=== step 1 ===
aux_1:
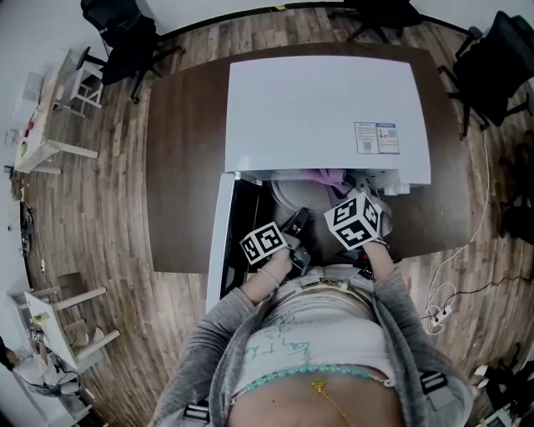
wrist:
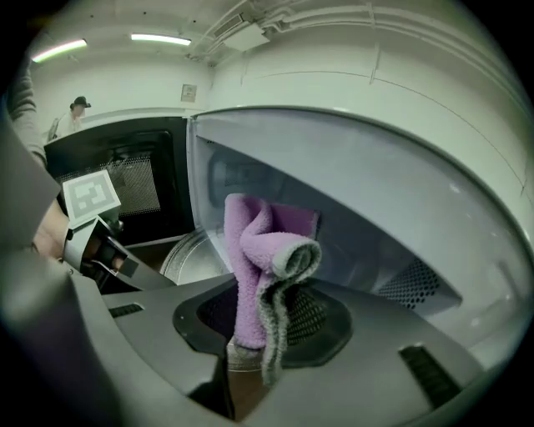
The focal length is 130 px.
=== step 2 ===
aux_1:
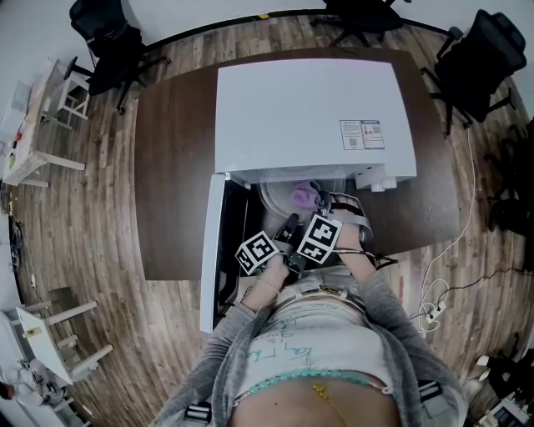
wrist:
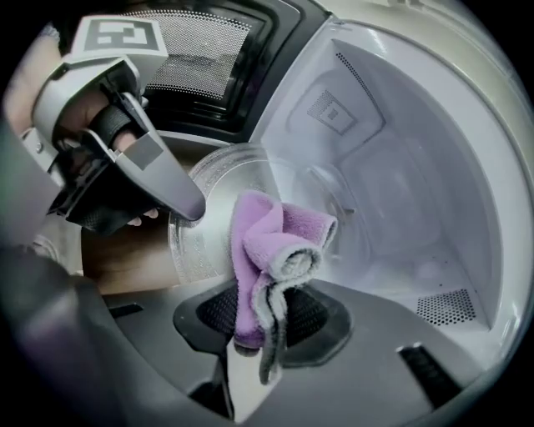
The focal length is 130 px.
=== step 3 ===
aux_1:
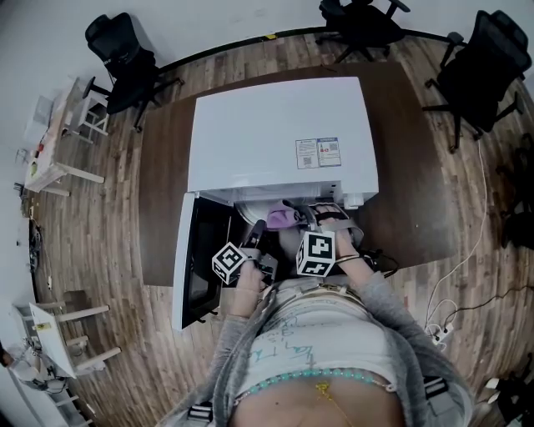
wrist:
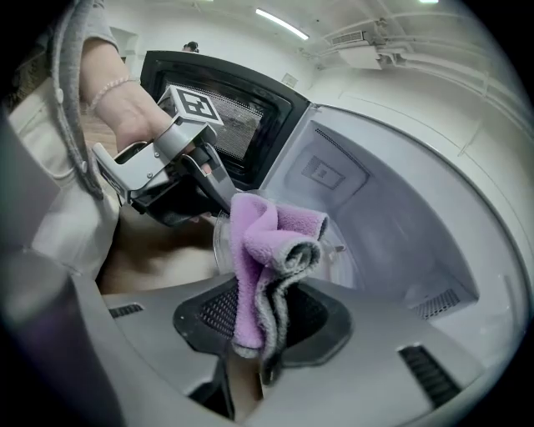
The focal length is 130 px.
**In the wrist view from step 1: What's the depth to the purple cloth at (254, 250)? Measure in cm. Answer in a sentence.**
It's roughly 7.0 centimeters from the lens.

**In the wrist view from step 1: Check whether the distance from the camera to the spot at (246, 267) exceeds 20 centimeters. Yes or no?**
No

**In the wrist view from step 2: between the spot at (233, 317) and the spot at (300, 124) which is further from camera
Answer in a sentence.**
The spot at (300, 124) is more distant.

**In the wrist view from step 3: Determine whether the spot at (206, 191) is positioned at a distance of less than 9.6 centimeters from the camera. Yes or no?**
No

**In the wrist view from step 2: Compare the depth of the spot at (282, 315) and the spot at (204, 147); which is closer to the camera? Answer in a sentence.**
The spot at (282, 315) sits closer.

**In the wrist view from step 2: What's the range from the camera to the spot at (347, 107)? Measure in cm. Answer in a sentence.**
I'd say 17.8 centimeters.

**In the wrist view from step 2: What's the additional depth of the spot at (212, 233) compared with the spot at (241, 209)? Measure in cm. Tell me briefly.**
Approximately 2.1 centimeters.

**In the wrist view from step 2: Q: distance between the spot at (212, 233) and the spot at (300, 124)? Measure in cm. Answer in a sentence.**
It comes to 23.8 centimeters.

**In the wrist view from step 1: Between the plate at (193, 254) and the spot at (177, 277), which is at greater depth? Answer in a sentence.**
The plate at (193, 254) is farther.

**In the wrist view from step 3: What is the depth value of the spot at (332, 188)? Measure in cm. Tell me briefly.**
Close to 35.0 centimeters.

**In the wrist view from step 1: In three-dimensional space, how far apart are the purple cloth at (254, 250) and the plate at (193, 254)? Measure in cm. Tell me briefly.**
Roughly 18.5 centimeters.

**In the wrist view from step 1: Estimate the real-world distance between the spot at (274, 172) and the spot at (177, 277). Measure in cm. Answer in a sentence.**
It comes to 33.6 centimeters.

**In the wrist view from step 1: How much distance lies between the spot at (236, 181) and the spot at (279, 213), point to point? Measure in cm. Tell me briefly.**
Approximately 22.6 centimeters.

